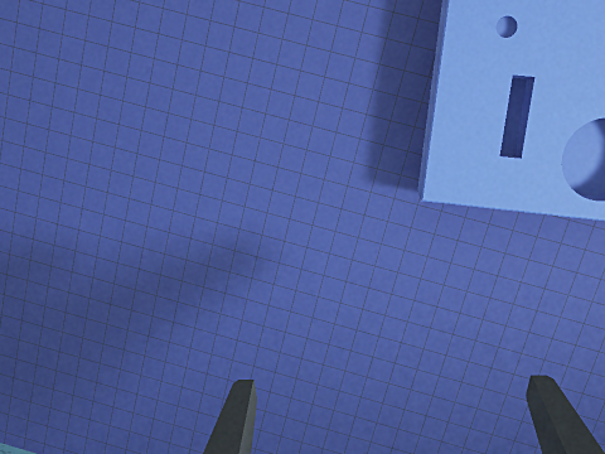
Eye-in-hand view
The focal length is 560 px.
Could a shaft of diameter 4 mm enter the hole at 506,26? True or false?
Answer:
True.
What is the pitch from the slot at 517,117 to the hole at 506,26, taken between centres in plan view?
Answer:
Approx. 28 mm.
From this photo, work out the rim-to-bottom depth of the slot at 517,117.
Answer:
Approx. 11 mm.
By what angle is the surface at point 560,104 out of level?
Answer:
Approx. 0 deg.
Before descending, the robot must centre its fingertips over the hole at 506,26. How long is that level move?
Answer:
Approx. 97 mm.
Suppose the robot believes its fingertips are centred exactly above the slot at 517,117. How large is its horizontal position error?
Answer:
Approx. 74 mm.
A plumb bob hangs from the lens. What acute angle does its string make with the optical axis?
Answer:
Approx. 14 deg.
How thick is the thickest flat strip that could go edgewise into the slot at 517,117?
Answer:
Approx. 7 mm.
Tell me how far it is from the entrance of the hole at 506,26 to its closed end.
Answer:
Approx. 3 mm.
